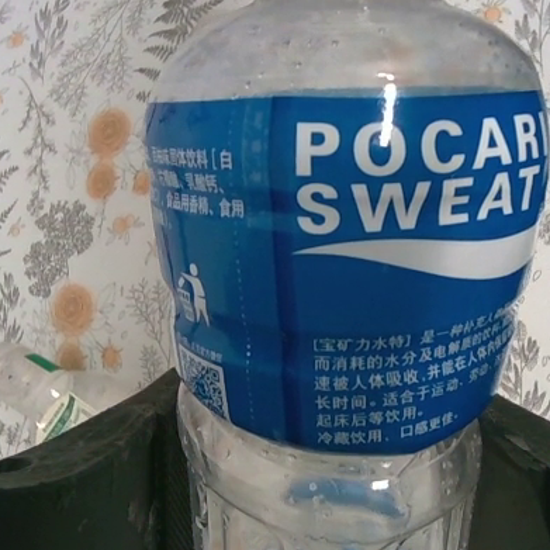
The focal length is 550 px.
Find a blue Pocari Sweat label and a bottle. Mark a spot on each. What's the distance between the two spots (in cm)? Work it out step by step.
Blue Pocari Sweat label: pixel (345, 237), depth ≈ 6.4 cm
Bottle: pixel (54, 397), depth ≈ 38.1 cm
Gap in the image plane ≈ 20.3 cm
Depth gap = 38.1 − 6.4 = 31.7 cm
Distance = √(gap in the image plane² + depth gap²) = √(20.3² + 31.7²) = 37.6 cm
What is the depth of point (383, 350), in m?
0.069
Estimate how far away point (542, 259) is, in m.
0.351
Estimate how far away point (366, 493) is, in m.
0.080
